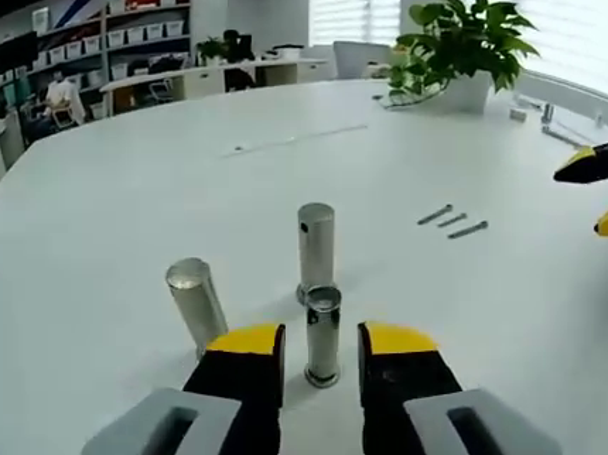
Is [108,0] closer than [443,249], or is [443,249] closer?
[443,249]

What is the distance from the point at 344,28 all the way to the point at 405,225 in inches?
153.92

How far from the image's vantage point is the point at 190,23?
13.080ft

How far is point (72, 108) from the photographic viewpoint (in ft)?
9.613

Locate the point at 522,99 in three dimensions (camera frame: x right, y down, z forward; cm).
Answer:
(96.1, -53.2, 96.7)

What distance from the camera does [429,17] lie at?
0.638 meters

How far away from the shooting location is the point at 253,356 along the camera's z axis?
88mm

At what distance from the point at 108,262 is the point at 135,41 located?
5.233 m

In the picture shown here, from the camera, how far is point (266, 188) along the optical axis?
32.2 cm

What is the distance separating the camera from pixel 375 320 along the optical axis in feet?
0.572

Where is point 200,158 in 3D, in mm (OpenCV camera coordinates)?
(-148, -94, 399)

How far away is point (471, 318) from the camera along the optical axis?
6.55 inches

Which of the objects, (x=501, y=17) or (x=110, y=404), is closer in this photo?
(x=110, y=404)

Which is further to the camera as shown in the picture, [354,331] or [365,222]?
[365,222]

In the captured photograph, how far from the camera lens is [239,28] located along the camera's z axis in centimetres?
455.2

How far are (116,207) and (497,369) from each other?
0.370m

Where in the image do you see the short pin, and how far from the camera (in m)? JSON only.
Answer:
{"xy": [323, 337], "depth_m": 0.117}

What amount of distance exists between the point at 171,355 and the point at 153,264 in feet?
0.292
